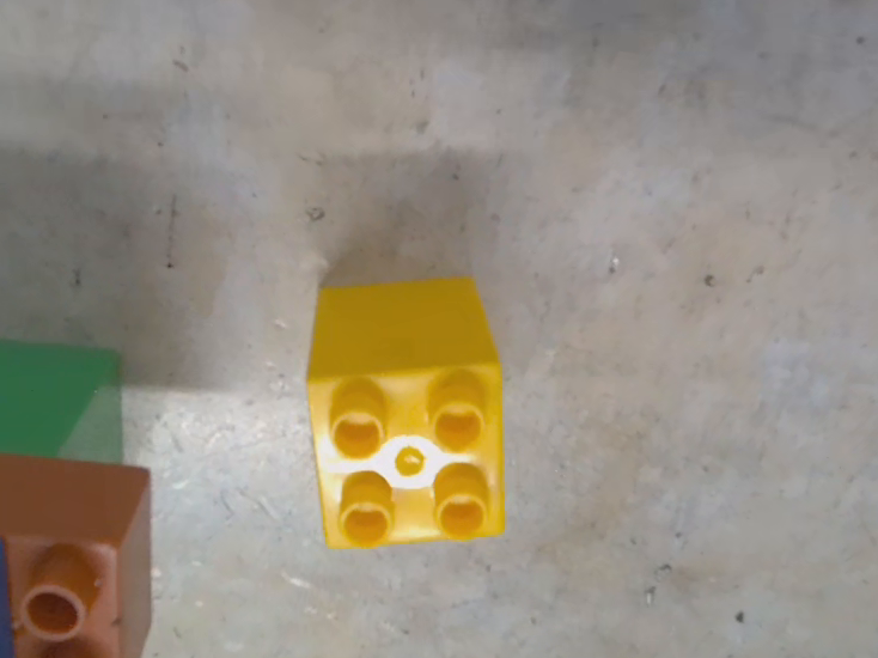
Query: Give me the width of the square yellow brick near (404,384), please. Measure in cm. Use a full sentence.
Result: The estimated width of the square yellow brick near (404,384) is 3.1 cm.
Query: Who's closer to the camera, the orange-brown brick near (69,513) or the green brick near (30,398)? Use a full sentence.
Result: When the orange-brown brick near (69,513) and the green brick near (30,398) are compared by distance to the camera, the closer is the orange-brown brick.
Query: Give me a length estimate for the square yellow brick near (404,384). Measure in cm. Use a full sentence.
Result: Measured along its longest side, the square yellow brick near (404,384) is about 4.5 cm.
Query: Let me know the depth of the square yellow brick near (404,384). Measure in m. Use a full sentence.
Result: Measured from the camera, the square yellow brick near (404,384) is 0.131 m away.
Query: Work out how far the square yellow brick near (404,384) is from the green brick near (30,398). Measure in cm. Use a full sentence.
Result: The green brick near (30,398) lies at a distance from the square yellow brick near (404,384) of about 7.3 cm.
